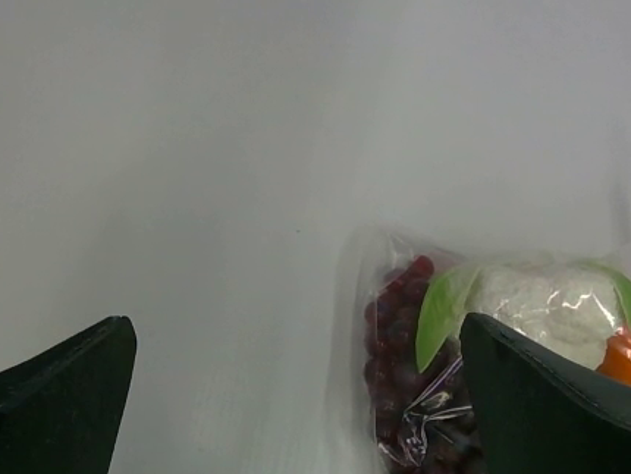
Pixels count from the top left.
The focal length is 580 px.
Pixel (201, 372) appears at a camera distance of 15.0 in.
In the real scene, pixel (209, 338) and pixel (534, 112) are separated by 13.8 in, point to point.
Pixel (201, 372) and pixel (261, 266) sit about 3.4 in from each other.
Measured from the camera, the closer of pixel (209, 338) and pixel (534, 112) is pixel (209, 338).
